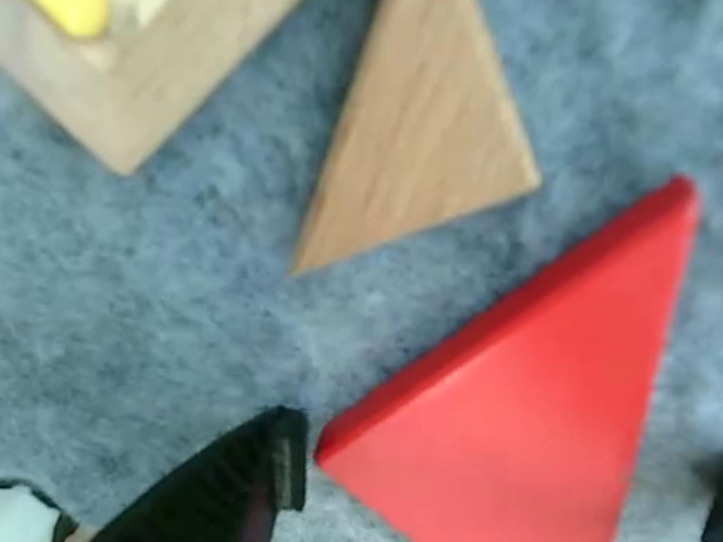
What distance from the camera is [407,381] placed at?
10.1 cm

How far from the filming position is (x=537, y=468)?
0.341ft

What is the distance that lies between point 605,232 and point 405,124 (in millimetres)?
29

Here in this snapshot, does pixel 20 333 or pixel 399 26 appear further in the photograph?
pixel 20 333

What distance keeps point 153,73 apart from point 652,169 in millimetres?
58

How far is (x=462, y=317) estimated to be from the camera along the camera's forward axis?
95 mm

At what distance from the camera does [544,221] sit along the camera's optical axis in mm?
85

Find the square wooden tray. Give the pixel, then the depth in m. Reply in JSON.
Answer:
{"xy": [148, 82], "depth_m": 0.077}

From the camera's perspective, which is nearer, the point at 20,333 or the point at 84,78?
the point at 84,78

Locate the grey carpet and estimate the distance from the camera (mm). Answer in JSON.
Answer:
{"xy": [88, 308], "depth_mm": 105}

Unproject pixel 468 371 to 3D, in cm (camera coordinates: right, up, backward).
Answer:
(1.5, -1.4, -9.6)

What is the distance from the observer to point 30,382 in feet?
0.378

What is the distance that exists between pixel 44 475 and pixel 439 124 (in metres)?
0.102

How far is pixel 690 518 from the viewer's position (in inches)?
4.17

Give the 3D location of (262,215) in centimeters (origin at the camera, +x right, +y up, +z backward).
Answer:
(-1.3, 0.7, -9.1)

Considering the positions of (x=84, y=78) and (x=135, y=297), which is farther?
(x=135, y=297)

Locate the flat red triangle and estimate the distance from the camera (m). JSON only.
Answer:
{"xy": [534, 411], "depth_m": 0.098}

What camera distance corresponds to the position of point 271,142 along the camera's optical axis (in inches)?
3.38

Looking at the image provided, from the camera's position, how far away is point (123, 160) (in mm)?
83

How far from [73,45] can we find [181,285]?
0.036 m

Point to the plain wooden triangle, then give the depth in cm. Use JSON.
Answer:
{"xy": [423, 135], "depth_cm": 7.9}
